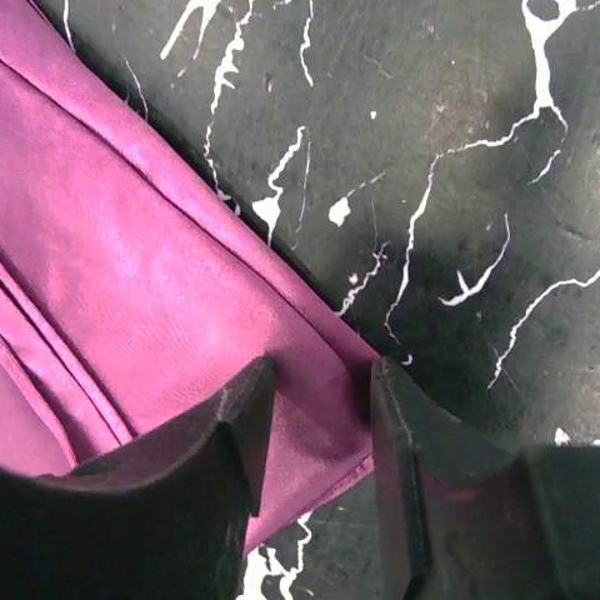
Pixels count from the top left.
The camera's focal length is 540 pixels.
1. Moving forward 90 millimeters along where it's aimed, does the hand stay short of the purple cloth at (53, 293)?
No
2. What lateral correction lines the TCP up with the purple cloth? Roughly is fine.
Left by 88 millimeters
